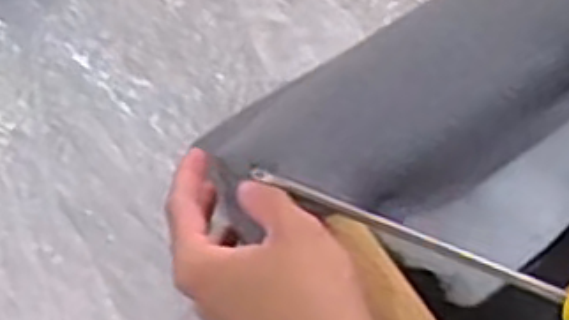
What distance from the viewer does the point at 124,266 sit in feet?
3.608

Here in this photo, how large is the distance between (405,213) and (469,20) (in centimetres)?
12.1

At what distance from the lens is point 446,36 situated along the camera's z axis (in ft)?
1.924

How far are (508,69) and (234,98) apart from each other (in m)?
0.647

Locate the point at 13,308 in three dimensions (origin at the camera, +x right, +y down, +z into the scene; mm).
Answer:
(-271, 150, 1090)

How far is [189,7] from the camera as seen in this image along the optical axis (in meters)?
1.294

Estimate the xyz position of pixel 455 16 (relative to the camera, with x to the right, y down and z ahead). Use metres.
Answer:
(0.098, -0.082, 0.594)

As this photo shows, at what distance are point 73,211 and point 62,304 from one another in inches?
4.36

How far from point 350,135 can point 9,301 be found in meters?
0.638

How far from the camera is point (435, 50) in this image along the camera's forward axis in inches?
22.96

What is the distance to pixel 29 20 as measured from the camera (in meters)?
1.325

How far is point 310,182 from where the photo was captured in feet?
1.809

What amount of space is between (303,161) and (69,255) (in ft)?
2.013

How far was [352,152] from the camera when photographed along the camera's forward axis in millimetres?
557

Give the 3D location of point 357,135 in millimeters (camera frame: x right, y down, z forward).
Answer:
(40, -13, 562)

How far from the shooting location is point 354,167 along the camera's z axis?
555 millimetres

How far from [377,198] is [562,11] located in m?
0.154

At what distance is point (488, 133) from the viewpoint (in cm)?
57.0
